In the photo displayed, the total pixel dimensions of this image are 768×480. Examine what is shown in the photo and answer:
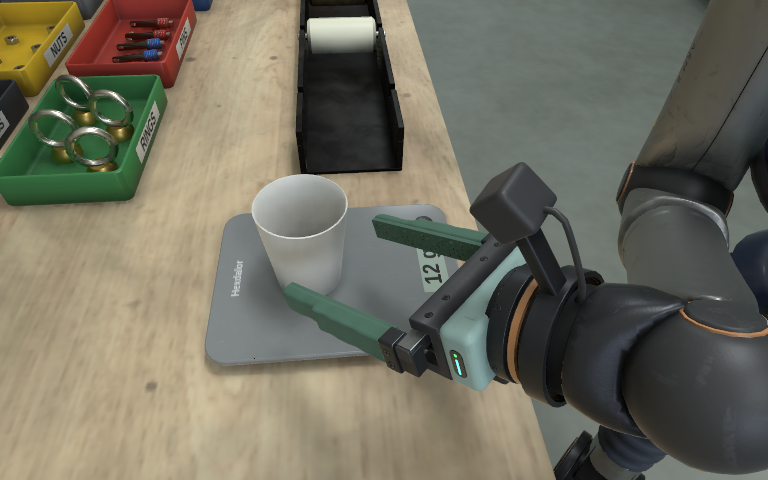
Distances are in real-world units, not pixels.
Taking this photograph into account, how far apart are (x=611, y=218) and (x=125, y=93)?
5.445 feet

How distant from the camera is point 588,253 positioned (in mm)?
1727

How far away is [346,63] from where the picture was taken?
752 mm

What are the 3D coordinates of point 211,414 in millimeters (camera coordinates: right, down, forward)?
(-131, 132, 386)

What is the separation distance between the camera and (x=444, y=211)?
54.5 cm

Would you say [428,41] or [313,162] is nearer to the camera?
[313,162]

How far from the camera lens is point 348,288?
449 mm

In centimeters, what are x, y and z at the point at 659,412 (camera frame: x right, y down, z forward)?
(10.6, 6.7, 19.7)

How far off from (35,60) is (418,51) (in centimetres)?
53.4

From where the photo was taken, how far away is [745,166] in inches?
15.23

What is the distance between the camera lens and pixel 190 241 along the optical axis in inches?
20.02

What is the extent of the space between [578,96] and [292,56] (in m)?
1.997

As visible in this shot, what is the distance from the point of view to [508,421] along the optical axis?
38.7 cm

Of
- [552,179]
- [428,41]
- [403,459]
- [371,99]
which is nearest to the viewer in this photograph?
[403,459]

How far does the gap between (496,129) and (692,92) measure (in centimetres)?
191.1

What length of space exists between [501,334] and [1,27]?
37.50 inches

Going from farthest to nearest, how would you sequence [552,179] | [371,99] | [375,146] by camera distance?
[552,179] > [371,99] > [375,146]

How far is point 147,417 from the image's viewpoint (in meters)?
0.384

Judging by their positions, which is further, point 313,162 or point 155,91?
point 155,91

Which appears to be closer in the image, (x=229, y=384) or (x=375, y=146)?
(x=229, y=384)

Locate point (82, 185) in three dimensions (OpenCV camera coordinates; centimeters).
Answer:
(-31.0, -5.6, 52.4)

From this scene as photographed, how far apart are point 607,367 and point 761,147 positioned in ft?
0.909

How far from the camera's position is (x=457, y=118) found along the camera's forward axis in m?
2.273
